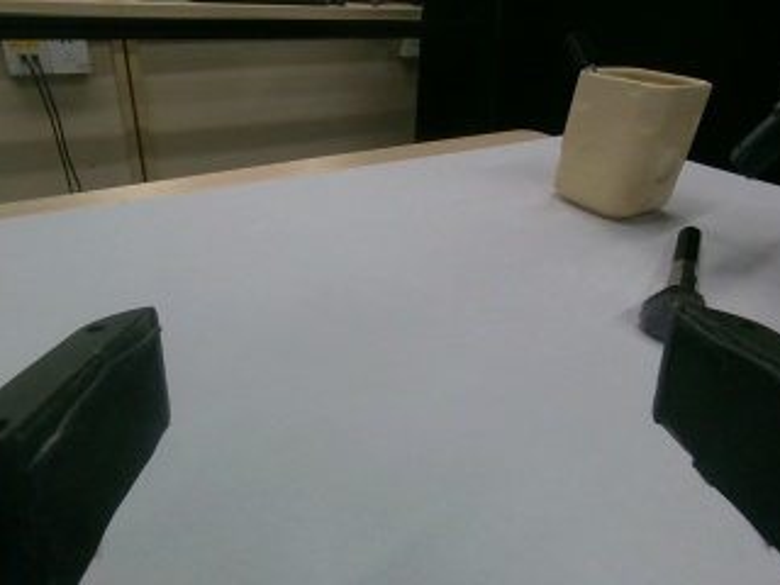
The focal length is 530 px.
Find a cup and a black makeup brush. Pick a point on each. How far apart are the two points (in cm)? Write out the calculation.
Cup: at (637, 106), depth ≈ 39.6 cm
Black makeup brush: at (683, 266), depth ≈ 34.2 cm
Offset in the image plane ≈ 12.4 cm
Depth offset = 39.6 − 34.2 = 5.4 cm
Straight-line distance = √(offset in the image plane² + depth offset²) = √(12.4² + 5.4²) = 13.5 cm
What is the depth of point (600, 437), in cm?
23.0
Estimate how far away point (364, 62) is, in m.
1.76
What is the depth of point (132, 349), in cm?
8.1
